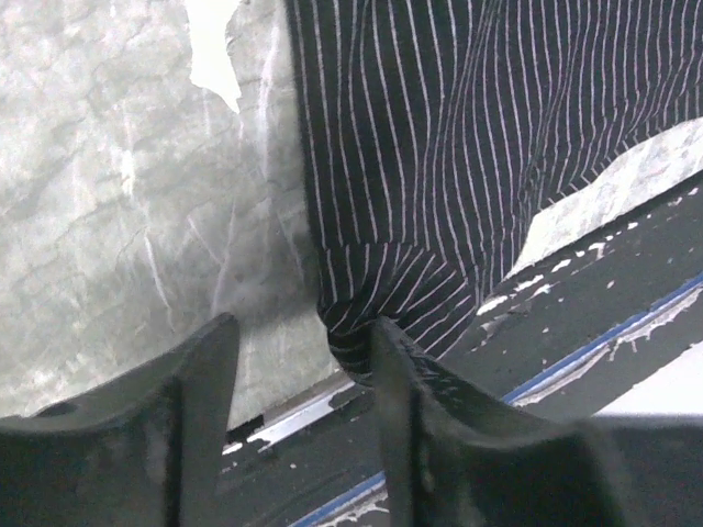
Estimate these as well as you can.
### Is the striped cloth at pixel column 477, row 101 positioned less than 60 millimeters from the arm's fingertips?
no

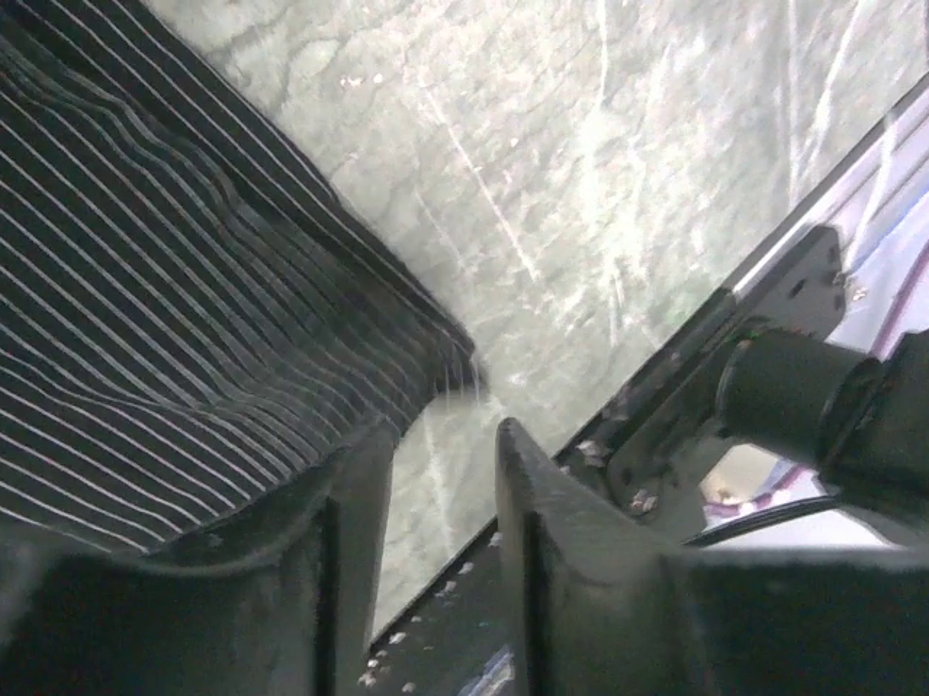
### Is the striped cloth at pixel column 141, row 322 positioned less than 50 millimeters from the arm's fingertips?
no

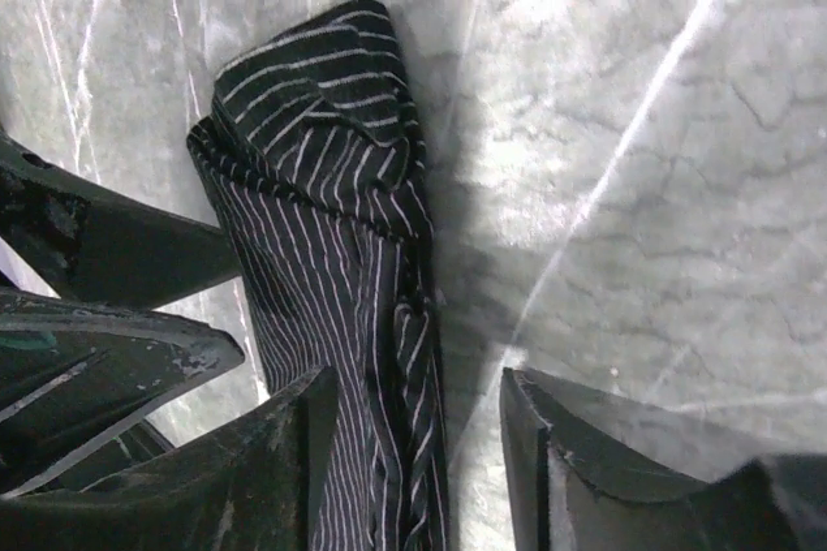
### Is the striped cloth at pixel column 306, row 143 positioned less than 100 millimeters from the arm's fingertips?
yes

